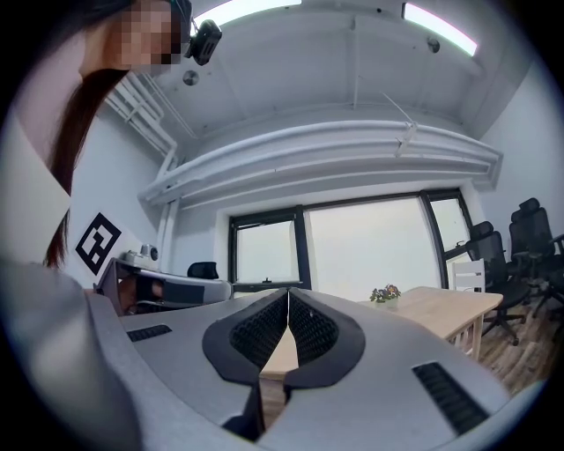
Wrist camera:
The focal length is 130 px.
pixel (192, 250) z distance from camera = 1.39 metres
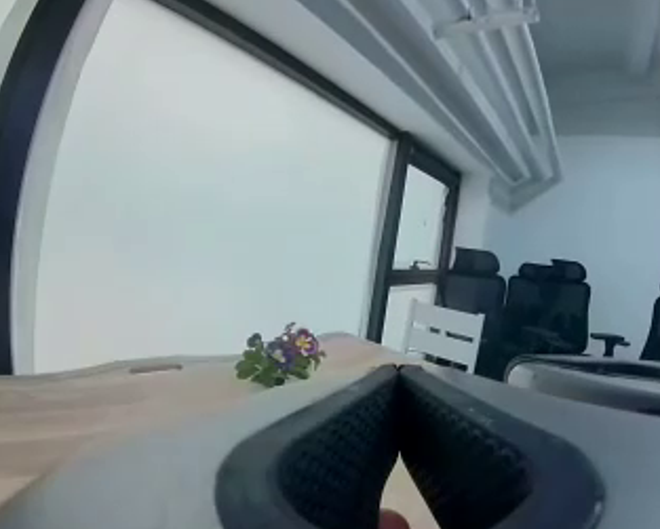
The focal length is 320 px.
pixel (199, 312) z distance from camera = 1.18 metres
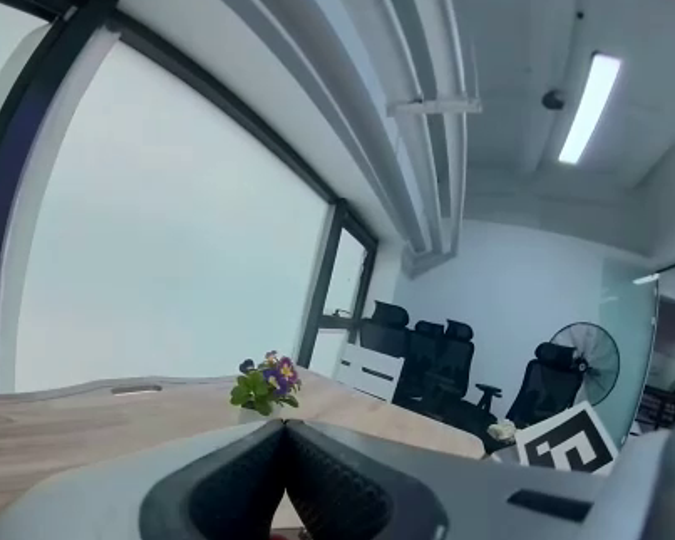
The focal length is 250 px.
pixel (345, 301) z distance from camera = 2.31 metres
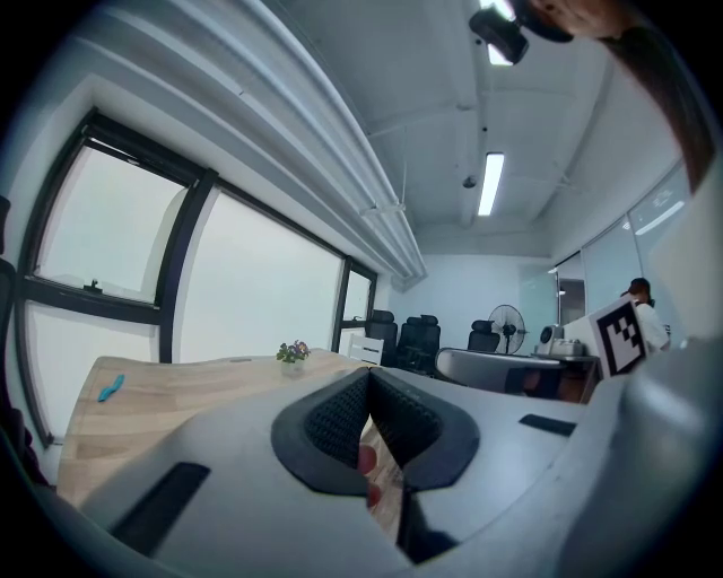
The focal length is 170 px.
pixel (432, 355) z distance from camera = 2.49 metres
